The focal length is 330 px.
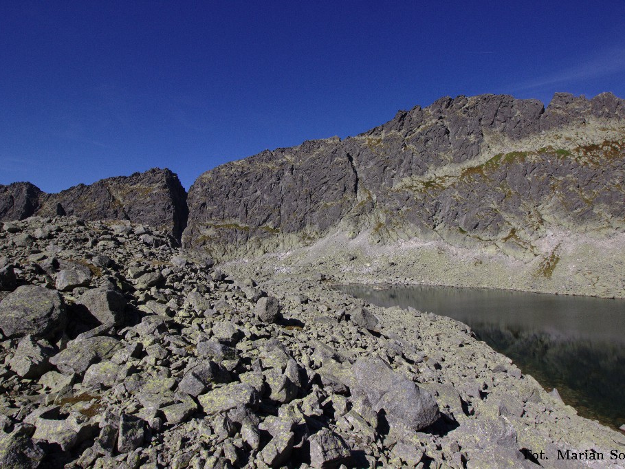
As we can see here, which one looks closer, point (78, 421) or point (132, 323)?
point (78, 421)

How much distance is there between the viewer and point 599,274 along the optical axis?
76.3 metres

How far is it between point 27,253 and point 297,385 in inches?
603

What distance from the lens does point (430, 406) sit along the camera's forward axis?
11.9 metres

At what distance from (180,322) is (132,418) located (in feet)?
25.0

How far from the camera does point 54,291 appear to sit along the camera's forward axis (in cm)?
1323

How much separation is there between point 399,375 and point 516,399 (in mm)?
9441

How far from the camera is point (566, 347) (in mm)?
34535

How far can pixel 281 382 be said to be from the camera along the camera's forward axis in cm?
1108

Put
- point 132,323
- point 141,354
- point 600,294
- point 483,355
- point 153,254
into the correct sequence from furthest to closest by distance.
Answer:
point 600,294
point 483,355
point 153,254
point 132,323
point 141,354

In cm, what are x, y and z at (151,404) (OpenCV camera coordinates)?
(-432, 459, 910)

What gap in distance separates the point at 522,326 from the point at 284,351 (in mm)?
42810

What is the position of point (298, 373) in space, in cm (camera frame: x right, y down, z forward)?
(-50, 499, 1187)

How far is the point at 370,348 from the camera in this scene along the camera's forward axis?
1896cm

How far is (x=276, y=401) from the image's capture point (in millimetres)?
10836

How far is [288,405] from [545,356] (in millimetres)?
32412

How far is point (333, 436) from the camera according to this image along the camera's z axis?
9241mm

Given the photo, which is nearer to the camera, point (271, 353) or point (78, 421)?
point (78, 421)

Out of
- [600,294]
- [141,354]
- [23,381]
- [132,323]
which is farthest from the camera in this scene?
[600,294]

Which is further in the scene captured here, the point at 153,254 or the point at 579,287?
the point at 579,287

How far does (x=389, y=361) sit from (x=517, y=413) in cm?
693

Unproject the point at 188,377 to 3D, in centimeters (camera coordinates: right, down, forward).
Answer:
(-370, 432, 1010)

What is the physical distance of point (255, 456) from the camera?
27.2 feet
